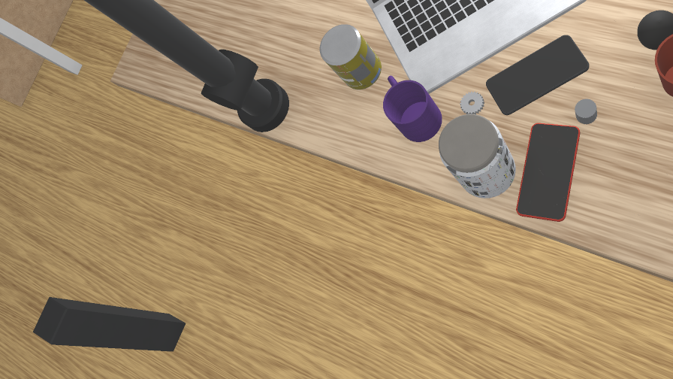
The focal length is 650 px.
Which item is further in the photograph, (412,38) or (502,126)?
(412,38)

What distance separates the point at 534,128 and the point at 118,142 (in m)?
1.981

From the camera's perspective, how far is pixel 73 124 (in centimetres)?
271.6

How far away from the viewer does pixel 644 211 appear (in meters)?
0.917

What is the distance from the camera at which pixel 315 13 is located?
1236mm

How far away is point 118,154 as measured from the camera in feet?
8.441

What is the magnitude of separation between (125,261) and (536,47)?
1.837 metres

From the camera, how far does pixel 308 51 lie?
1.220 meters

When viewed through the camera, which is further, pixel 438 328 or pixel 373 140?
pixel 438 328

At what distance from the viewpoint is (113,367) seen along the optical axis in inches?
91.23

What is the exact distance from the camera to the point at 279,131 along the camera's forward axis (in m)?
1.199

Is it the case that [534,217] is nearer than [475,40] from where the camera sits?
Yes

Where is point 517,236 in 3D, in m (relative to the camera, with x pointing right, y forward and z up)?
(0.524, 1.873, -0.136)

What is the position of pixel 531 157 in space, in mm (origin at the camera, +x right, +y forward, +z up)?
(299, 992, 49)

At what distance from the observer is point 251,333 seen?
2132 millimetres

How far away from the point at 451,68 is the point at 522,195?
0.251m

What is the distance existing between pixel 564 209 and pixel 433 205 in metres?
1.045
